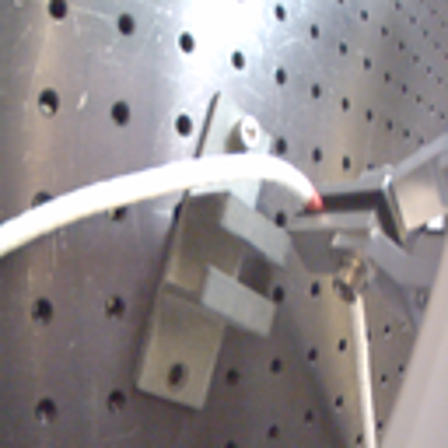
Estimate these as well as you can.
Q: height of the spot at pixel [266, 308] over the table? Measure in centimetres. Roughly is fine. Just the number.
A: 3
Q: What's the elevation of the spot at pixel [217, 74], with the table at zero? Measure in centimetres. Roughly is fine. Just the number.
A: 0
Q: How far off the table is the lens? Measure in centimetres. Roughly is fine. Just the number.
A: 11
